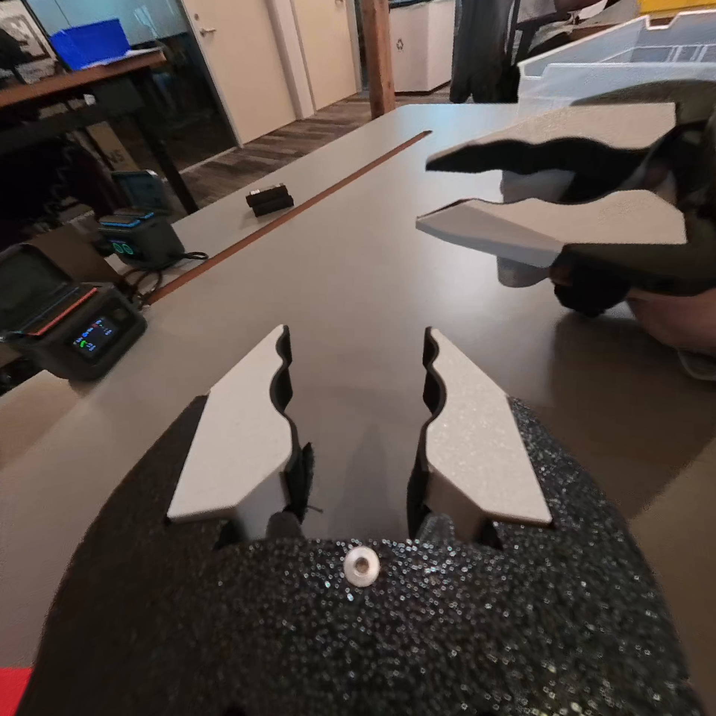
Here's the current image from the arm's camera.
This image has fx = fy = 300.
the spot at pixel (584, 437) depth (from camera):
0.163 metres.
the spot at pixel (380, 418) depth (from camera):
0.190 metres.
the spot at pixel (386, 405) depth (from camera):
0.195 metres.
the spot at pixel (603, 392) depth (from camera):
0.177 metres.
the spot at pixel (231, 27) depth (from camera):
2.970 metres.
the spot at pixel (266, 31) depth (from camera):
3.203 metres.
